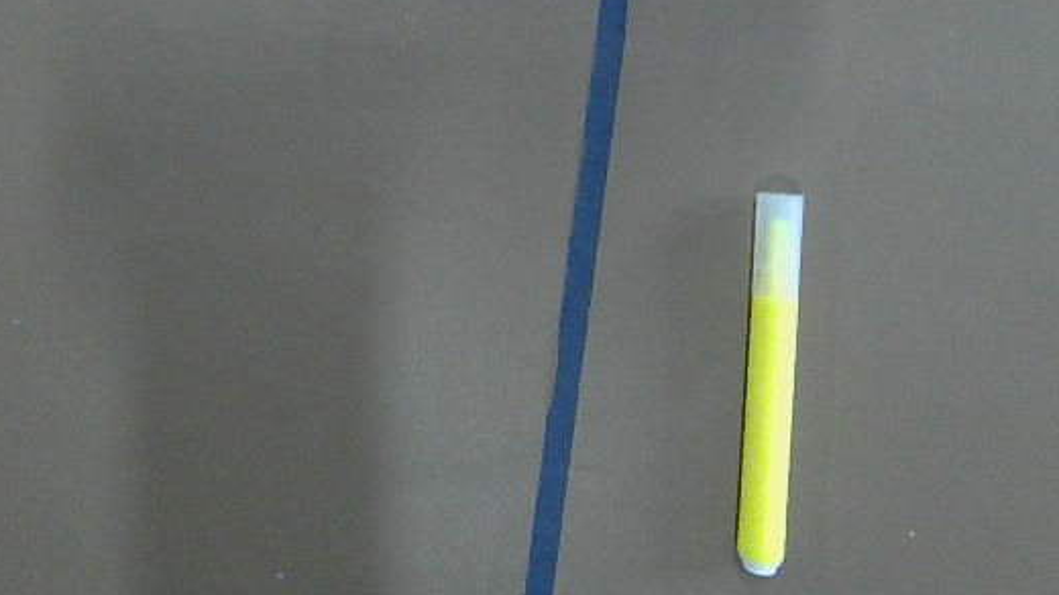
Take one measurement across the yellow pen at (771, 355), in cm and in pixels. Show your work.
Real size ≈ 13.6 cm
Edges: (759, 575), (780, 194)
Size in the image = √((780 - 759)² + (575 - 194)²) = 382 px
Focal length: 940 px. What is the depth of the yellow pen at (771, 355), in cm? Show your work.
Distance from the camera = focal length × real size / size in the image = 940 × 13.6 / 382 = 33.5 cm
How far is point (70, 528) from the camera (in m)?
0.341
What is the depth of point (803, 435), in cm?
33.4
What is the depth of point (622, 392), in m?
0.334
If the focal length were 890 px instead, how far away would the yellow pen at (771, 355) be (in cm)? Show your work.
Distance from the camera = focal length × real size / size in the image = 890 × 13.6 / 382 = 31.7 cm
